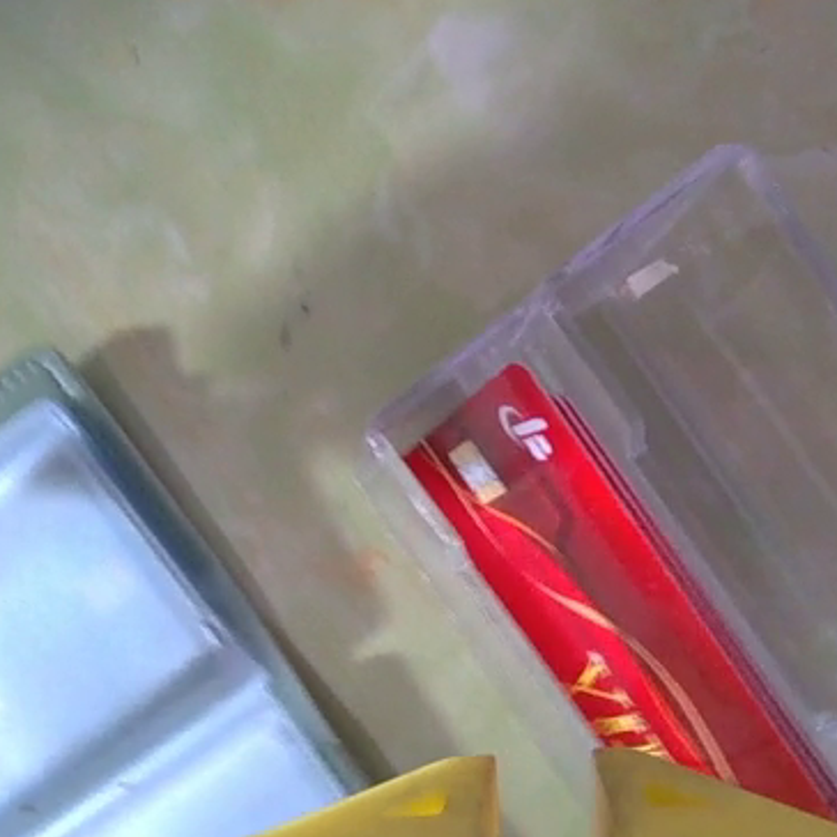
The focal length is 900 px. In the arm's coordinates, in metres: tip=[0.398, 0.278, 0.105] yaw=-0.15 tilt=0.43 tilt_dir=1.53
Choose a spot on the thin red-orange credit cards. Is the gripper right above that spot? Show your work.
Thin red-orange credit cards: at (580, 559)
Spot straight below the gripper: (559, 664)
Offset right in the picture ≈ 0.004 m
Offset up in the picture ≈ 0.018 m
Picture right, in the arm's axes = (cos(yaw), sin(yaw)) = (cos(-0.15), sin(-0.15)) = (0.989, -0.149)
Picture up, in the arm's axes = (-sin(yaw), cos(yaw)) = (0.149, 0.989)
Move = offset right × picture right + offset up × picture up = 0.004 × (0.989, -0.149) + 0.018 × (0.149, 0.989) = (0.007, 0.017) m
Target = tip + move = (0.398, 0.278) + (0.007, 0.017) = (0.405, 0.295) m
Distance to move = √(0.007² + 0.017²) = 0.018 m
Lined up (within 0.02 m)? 0.018 < 0.02, so yes
